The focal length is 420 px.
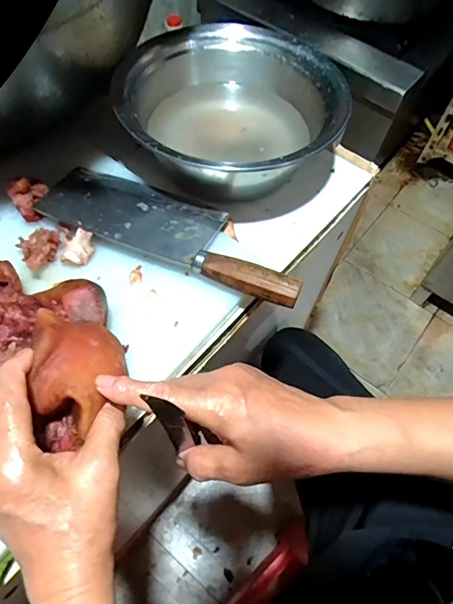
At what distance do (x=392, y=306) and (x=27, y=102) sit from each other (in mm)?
1056

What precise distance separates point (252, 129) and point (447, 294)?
0.84 m

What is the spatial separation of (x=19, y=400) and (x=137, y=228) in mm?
227

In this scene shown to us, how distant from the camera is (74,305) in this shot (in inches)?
13.43

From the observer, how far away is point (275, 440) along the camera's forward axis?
26.9 centimetres

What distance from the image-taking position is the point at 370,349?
114.1 cm

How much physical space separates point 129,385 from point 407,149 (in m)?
1.64

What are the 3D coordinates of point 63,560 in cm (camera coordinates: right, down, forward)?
(-9.1, 14.4, 23.4)

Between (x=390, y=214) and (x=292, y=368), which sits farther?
(x=390, y=214)

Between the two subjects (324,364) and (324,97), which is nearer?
(324,97)

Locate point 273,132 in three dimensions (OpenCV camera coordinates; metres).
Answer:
(0.059, -0.216, 0.532)

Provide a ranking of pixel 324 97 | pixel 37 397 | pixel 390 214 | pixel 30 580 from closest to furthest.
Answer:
pixel 30 580, pixel 37 397, pixel 324 97, pixel 390 214

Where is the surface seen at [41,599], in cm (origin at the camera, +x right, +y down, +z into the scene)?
(-10.2, 16.4, 23.1)

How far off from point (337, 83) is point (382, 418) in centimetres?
39.2

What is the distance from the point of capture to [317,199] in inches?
20.10

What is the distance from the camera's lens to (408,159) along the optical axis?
157.9cm

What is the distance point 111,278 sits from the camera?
1.361ft

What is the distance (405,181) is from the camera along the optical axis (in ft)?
4.96

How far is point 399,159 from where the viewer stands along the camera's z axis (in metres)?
1.58

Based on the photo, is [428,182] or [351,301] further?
[428,182]

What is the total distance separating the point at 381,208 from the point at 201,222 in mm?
1101

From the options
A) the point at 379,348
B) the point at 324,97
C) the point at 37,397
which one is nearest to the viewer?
the point at 37,397

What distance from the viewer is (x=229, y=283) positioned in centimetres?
39.4
